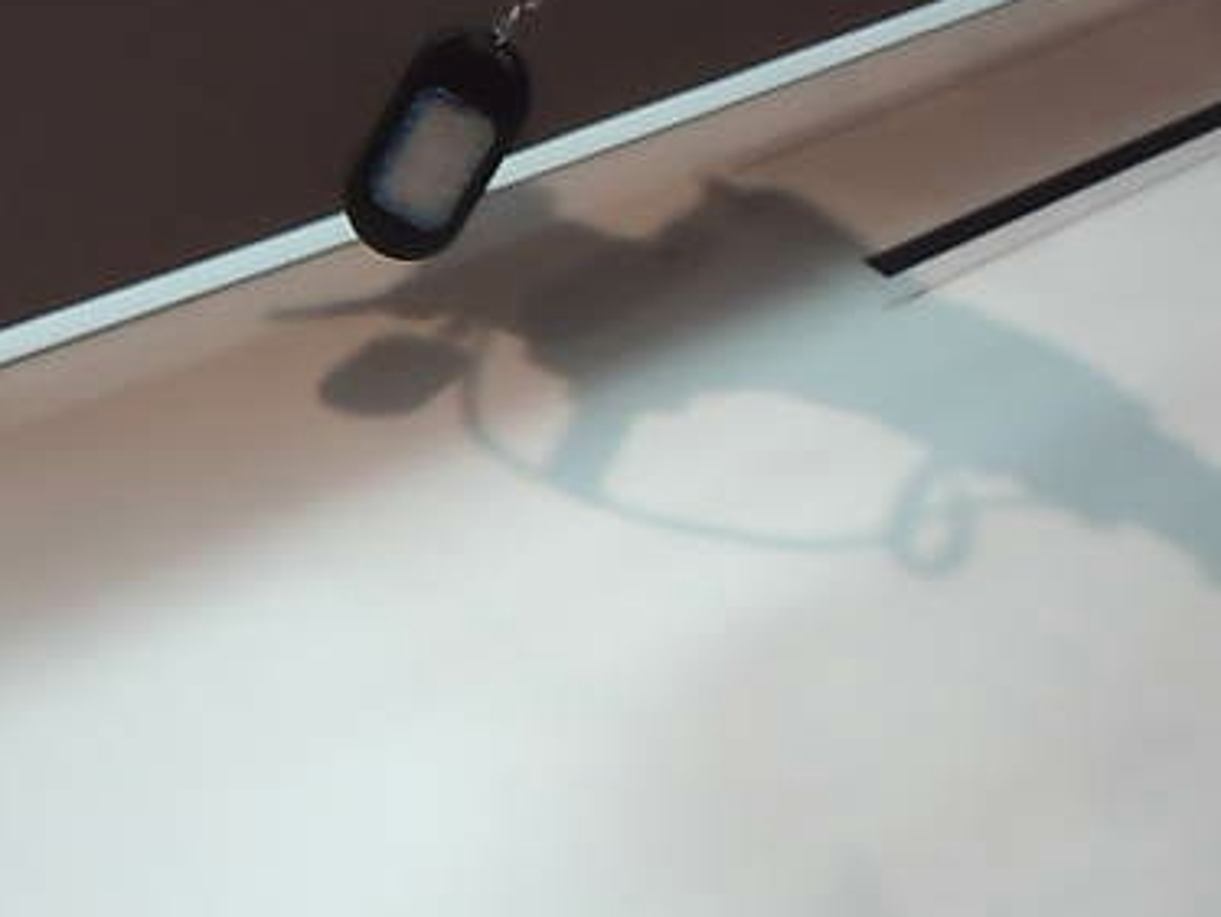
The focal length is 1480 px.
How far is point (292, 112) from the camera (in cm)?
51.9
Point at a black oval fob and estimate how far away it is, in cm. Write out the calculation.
Pixel: (455, 112)
Edge pixels: (376, 249), (496, 43)
Span in pixels = √((496 - 376)² + (249 - 43)²) = 238 px
True span ≈ 7.4 cm
Distance = focal length · true span / span in pixels = 1480 · 7.4 / 238 = 46.0 cm
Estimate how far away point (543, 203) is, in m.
0.61
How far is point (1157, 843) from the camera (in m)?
0.39
